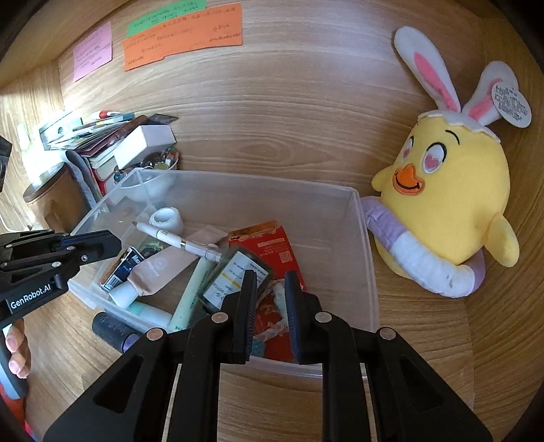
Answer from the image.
Q: How far is the point at (125, 248) from where the picture was taken? (in centimeters) Leave out the unit.
A: 20.4
Q: Estimate the camera's range to the point at (347, 67). (in centimeters) Leave out the unit.
A: 18.5
Q: Is the point at (426, 222) less than 20 centimetres out from the lens?
A: Yep.
Q: Between the point at (360, 345) and the point at (426, 222), what's the distance? (in centimeters) Leave out the unit.
A: 12.0
Q: If I'm looking through this camera, how far away is the point at (425, 310)? (in centimeters) Leave out the unit.
A: 16.4
